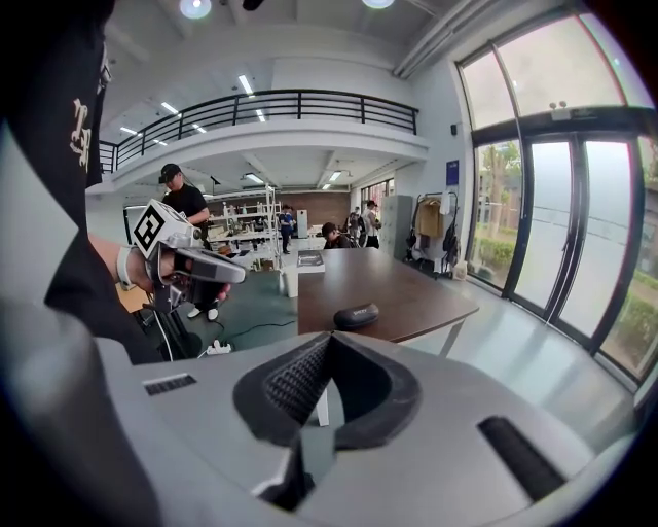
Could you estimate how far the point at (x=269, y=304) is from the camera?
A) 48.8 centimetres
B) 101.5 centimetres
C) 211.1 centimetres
C
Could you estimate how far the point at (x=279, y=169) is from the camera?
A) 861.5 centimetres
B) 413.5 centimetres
B
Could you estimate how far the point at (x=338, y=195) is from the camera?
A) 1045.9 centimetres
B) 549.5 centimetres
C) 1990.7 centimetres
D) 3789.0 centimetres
B
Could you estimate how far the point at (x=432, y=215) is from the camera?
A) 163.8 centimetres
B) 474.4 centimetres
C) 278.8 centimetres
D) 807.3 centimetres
C
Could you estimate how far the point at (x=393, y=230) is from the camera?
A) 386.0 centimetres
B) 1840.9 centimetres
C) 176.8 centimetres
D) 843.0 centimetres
A
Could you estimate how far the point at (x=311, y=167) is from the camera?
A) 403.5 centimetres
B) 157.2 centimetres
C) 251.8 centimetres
A
